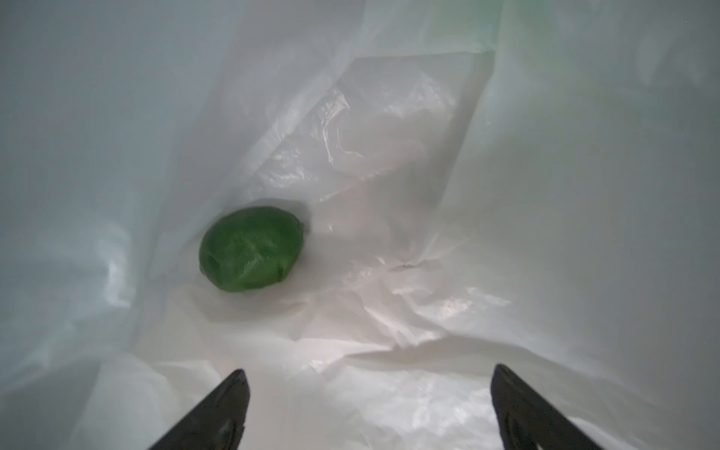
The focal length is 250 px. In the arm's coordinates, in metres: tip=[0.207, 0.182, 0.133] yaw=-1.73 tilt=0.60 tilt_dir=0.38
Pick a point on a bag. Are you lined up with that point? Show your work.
Bag: at (428, 272)
Where the gripper would land if lowered straight down: (412, 305)
Error right in the image ≈ 0.013 m
Error up in the image ≈ 0.025 m
Image right, in the arm's axes = (cos(yaw), sin(yaw)) = (cos(-1.73), sin(-1.73)) = (-0.159, -0.987)
Image up, in the arm's axes = (-sin(yaw), cos(yaw)) = (0.987, -0.159)
Move = error right * image right + error up * image up = 0.013 * (-0.159, -0.987) + 0.025 * (0.987, -0.159) = (0.023, -0.017) m
New position = tip + move = (0.207, 0.182) + (0.023, -0.017) = (0.230, 0.165) m
Distance to move = sqrt(0.023^2 + (-0.017)^2) = 0.029 m
Lined up (within 0.02 m)? 0.029 >= 0.02, so no
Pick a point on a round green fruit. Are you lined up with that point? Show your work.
Round green fruit: at (251, 249)
Where the gripper would land if lowered straight down: (412, 305)
Error right in the image ≈ -0.122 m
Error up in the image ≈ 0.042 m
Image right, in the arm's axes = (cos(yaw), sin(yaw)) = (cos(-1.73), sin(-1.73)) = (-0.159, -0.987)
Image up, in the arm's axes = (-sin(yaw), cos(yaw)) = (0.987, -0.159)
Move = error right * image right + error up * image up = -0.122 * (-0.159, -0.987) + 0.042 * (0.987, -0.159) = (0.061, 0.114) m
New position = tip + move = (0.207, 0.182) + (0.061, 0.114) = (0.268, 0.296) m
Distance to move = sqrt(0.061^2 + 0.114^2) = 0.129 m
Lined up (within 0.02 m)? 0.129 >= 0.02, so no
